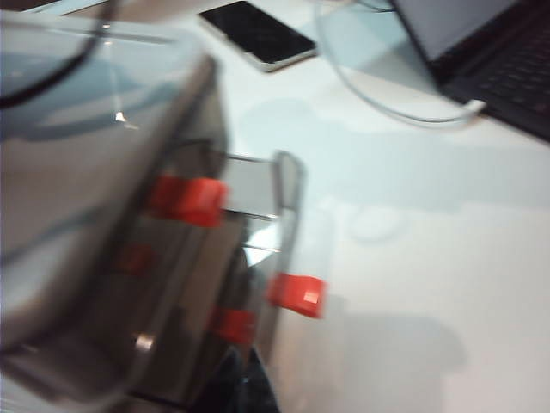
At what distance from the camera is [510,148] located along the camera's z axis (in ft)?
1.10

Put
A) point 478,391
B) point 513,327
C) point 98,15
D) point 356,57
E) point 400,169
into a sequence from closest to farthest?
point 478,391 < point 513,327 < point 400,169 < point 356,57 < point 98,15

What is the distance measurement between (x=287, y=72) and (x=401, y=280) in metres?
0.27

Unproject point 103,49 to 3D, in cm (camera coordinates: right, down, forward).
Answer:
(-6.2, -5.5, 13.6)

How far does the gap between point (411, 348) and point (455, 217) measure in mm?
110

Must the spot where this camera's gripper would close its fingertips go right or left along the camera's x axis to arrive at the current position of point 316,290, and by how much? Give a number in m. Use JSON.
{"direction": "right", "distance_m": 0.023}

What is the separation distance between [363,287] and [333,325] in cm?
3.3

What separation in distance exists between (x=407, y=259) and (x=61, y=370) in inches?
8.69

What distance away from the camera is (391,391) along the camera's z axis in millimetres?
210

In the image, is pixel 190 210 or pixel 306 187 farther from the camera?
pixel 306 187

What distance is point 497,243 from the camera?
0.891 ft

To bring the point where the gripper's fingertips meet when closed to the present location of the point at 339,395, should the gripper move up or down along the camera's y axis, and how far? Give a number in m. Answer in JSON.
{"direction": "down", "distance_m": 0.063}

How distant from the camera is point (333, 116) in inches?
14.62

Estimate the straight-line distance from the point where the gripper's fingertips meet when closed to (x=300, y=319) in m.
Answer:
0.15

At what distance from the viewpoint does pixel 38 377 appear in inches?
3.60

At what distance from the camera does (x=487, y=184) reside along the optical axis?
0.31 metres

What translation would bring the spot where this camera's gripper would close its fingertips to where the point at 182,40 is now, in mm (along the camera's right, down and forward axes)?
(-28, -100, 51)

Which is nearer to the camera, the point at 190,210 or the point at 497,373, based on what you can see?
the point at 190,210

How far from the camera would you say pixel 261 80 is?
0.42 m

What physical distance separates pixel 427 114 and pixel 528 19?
223mm

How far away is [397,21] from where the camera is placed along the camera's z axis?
494 mm

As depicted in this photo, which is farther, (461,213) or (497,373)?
(461,213)

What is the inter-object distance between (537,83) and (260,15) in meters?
0.32

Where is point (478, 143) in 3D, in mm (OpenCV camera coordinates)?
(170, -56, 340)

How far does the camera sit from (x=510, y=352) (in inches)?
8.76

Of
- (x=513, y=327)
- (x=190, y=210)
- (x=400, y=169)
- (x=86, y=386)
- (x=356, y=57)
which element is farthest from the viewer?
(x=356, y=57)

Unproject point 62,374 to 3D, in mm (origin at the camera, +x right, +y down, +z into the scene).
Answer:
(-52, 40, 93)
